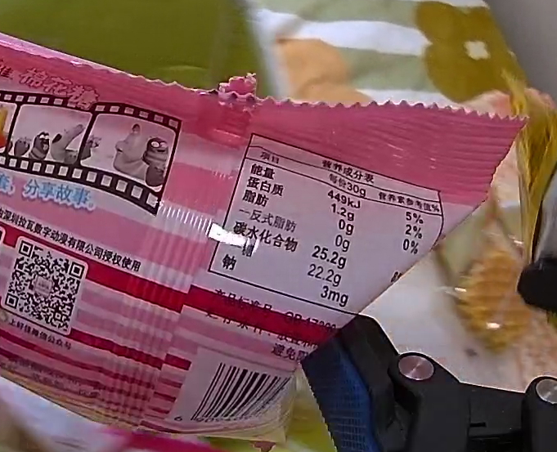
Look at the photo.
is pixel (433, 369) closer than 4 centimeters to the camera Nope.
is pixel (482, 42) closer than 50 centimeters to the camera Nope.
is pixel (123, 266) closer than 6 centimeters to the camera Nope.
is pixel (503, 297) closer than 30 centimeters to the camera Nope.
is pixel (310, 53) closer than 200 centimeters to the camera Yep.
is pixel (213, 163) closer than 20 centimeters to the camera Yep.
